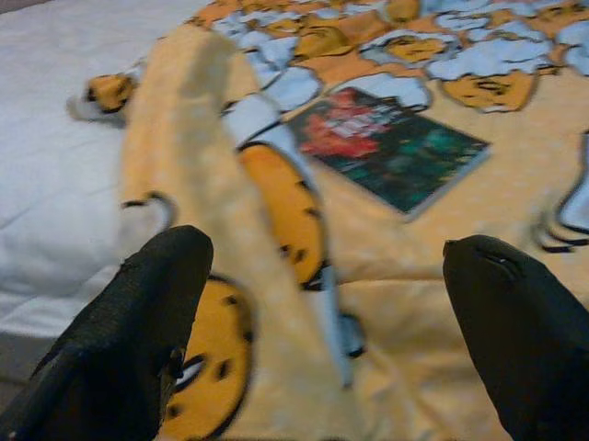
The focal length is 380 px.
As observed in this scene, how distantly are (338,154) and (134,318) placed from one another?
36.3cm

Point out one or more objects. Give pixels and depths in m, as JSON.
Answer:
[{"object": "book", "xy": [392, 147], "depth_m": 0.406}]

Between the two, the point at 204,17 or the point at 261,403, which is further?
the point at 204,17

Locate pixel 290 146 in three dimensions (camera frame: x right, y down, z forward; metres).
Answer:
(-0.007, -0.072, 0.356)

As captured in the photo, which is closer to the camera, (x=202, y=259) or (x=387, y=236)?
(x=202, y=259)

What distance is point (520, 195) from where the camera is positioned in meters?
0.340

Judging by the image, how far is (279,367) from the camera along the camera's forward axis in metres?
0.238

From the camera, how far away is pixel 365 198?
35.4cm

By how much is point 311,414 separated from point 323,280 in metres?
0.096

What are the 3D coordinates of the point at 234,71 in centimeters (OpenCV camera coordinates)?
(-8.0, -19.3, 47.7)

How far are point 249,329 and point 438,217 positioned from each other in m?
0.192

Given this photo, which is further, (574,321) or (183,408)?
(183,408)

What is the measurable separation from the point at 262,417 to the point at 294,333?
2.38 inches

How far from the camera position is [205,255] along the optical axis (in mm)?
103

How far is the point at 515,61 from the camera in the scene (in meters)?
0.563

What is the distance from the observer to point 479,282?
0.084 m

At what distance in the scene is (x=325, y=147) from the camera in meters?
0.418

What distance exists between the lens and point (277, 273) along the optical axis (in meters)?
0.290
